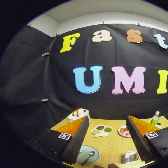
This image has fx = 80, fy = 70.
Question: What is the distance between the camera and the food plate near column 125, row 133?
Answer: 41.0cm

Question: Which has the larger distance to the camera, point column 113, row 100 or the bottle near column 155, row 118?
Answer: Point column 113, row 100

Question: is point column 91, row 107 behind point column 51, row 73 depth-wise
Answer: No

Question: Could you figure out which of point column 151, row 111 and point column 84, row 33 is farther away?
Answer: Point column 84, row 33

